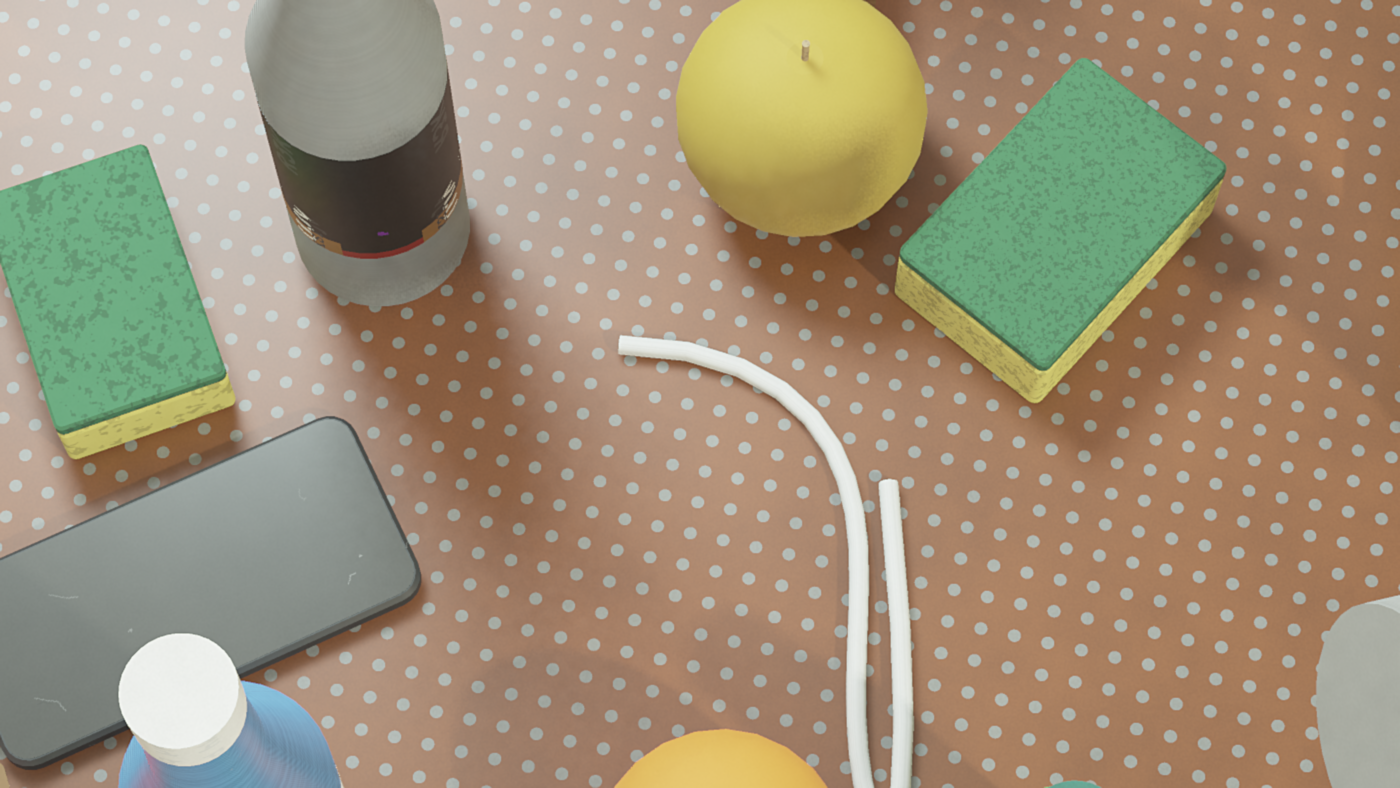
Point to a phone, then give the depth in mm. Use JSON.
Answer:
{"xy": [198, 567], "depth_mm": 1086}

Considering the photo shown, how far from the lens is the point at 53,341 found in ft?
3.582

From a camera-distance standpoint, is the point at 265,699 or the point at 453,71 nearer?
the point at 265,699

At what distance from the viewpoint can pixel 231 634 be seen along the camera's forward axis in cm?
107.8

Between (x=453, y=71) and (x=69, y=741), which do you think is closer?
(x=69, y=741)

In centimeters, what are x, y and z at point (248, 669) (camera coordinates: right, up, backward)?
(-14.6, -8.9, -107.5)

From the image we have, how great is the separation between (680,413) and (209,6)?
22.5 centimetres

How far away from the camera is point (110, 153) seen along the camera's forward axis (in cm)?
114.9

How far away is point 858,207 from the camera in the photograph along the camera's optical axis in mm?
1095

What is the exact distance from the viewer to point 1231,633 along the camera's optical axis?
3.569ft

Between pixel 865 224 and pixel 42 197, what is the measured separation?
10.91 inches

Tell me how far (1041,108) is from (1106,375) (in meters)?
0.092

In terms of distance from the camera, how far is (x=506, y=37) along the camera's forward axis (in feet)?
3.826

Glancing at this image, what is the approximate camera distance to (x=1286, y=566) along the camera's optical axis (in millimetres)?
1096

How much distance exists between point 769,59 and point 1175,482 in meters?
0.195

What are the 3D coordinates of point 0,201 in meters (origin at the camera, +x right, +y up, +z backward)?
(-0.233, 0.064, -1.110)

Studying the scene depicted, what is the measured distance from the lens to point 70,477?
110.6 cm

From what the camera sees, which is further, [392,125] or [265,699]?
[392,125]
